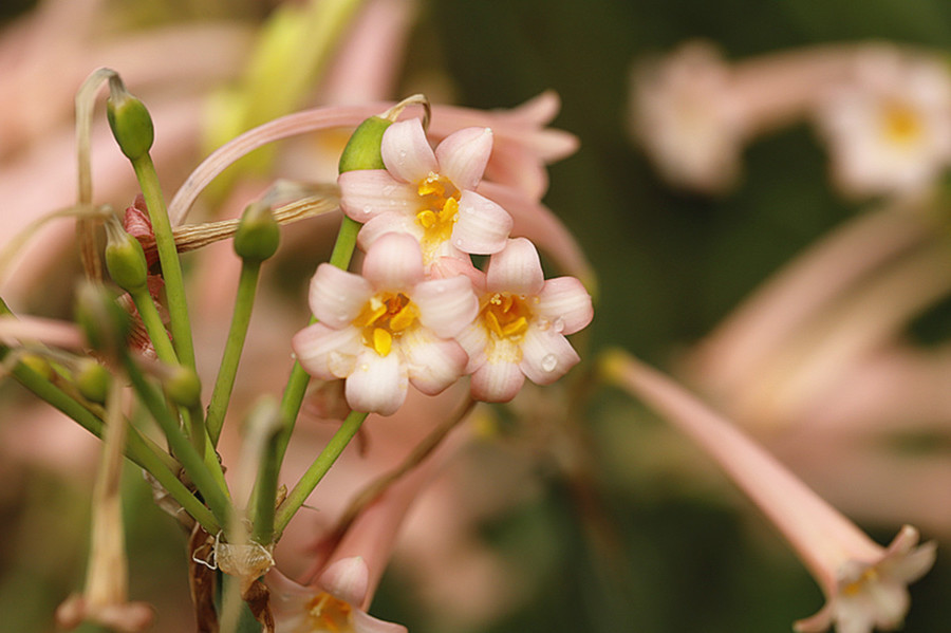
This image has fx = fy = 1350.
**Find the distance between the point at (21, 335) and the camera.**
5.6in

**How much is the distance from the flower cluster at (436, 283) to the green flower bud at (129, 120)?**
1.6in

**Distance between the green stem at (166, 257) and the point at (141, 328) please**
0.3in

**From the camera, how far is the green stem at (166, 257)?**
6.0in

